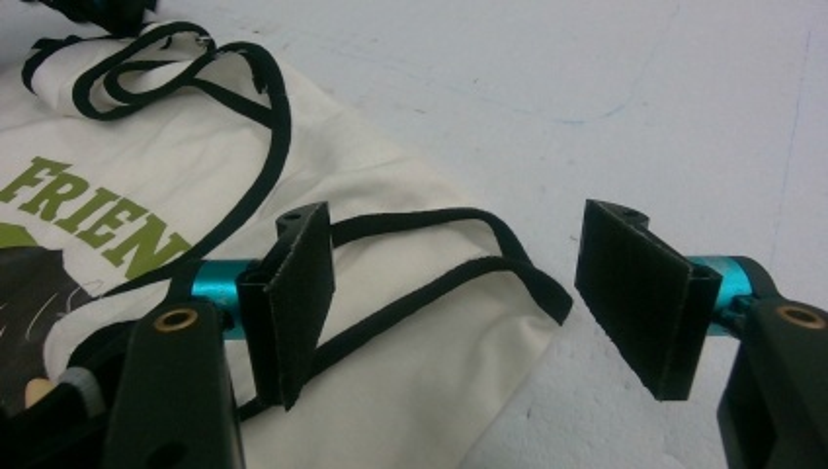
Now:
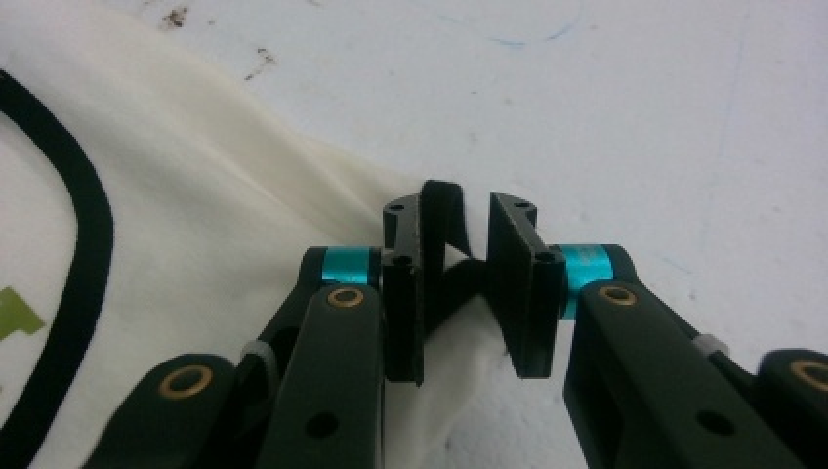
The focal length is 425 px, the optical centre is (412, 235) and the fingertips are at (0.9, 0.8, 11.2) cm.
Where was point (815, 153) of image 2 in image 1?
out of view
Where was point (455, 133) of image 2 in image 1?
[528, 187]
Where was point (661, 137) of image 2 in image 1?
[718, 180]
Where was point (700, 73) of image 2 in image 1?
[755, 128]
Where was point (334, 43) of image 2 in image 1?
[435, 135]
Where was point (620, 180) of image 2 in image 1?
[678, 214]
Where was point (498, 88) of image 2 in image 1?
[563, 154]
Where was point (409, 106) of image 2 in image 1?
[491, 171]
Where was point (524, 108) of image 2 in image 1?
[585, 166]
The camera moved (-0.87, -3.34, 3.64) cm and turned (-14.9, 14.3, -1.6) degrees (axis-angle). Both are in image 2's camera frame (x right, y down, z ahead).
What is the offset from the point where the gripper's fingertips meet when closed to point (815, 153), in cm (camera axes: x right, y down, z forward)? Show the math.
Match in image 1: out of view, so can't triangulate
Depth ≈ 17.4 cm
Right of the camera = (x - centre x) × depth / focal length = (815 - 412) × 17.4 / 425 = 16.5 cm
Down from the camera = (y - centre y) × depth / focal length = (153 - 235) × 17.4 / 425 = -3.4 cm
From the fingertips = (right, down, depth) - fingertips = (16.5, -3.4, 17.4) - (0.9, 0.8, 11.2) = (15.6, -4.2, 6.2) cm
Between the fingers? no
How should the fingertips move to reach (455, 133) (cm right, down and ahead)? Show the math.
Match in image 1: (528, 187)
Lens distortion: small
With the camera's turn undone = (528, 187) rotated by (14.9, -14.3, 1.6) degrees = (425, 74)
Shift in y = 74 - 133 = -59 px
Pixels from centre = 74 - 235 = -161 px
Depth = (focal length × move down - pixels from centre × move ahead) / shift = (425 × (-3.34) - (-161) × 3.64) / (-59) = (-1419.5 - (-586.04)) / (-59) = -833.46 / (-59) = 14.1 cm
Right of the camera = (x - centre x) × depth / focal length = (455 - 412) × 14.1 / 425 = 1.4 cm
Down from the camera = (y - centre y) × depth / focal length = (133 - 235) × 14.1 / 425 = -3.4 cm
From the fingertips = (right, down, depth) - fingertips = (1.4, -3.4, 14.1) - (0.9, 0.8, 11.2) = (0.5, -4.2, 2.9) cm
Between the fingers? no
